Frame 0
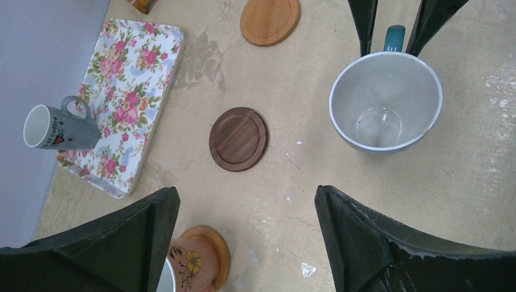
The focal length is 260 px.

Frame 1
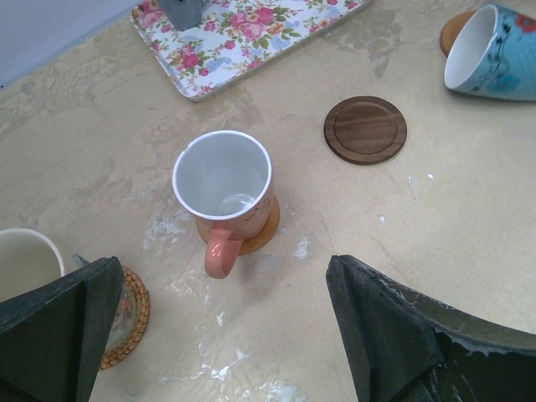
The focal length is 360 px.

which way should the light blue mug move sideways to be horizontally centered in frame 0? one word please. right
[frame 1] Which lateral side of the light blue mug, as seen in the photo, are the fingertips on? left
